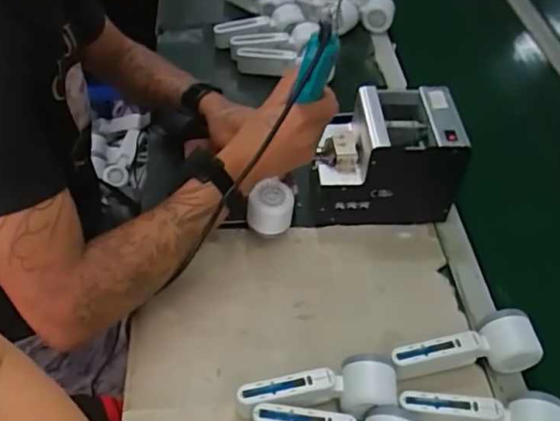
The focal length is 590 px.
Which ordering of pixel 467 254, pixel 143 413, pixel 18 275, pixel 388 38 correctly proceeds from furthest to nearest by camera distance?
pixel 388 38 → pixel 467 254 → pixel 143 413 → pixel 18 275

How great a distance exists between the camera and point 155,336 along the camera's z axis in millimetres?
668

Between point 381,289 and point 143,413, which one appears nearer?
point 143,413

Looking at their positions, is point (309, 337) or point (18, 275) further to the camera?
point (309, 337)

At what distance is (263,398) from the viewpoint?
0.60 metres

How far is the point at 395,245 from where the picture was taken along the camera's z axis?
0.78 m

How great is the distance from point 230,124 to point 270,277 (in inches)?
8.24

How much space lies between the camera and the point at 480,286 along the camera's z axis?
73.6 centimetres

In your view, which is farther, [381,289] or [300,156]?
[381,289]

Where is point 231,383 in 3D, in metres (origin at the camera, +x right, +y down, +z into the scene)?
(-0.053, 0.190, 0.647)

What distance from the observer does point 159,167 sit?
34.63 inches

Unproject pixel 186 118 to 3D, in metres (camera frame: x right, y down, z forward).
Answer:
(-0.131, -0.130, 0.825)

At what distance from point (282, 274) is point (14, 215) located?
13.10 inches

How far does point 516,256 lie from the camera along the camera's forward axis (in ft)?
2.67

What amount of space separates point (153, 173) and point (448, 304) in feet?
1.51

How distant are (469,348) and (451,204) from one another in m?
0.21

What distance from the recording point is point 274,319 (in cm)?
70.2

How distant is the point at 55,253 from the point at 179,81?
383 mm

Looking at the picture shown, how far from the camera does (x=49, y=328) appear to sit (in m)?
0.58

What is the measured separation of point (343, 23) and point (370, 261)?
481mm

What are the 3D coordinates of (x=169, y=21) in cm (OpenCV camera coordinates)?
(-20.9, -35.9, 111.3)

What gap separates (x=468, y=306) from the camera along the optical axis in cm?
72.1

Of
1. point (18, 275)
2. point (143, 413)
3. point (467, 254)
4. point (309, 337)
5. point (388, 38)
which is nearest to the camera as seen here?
point (18, 275)
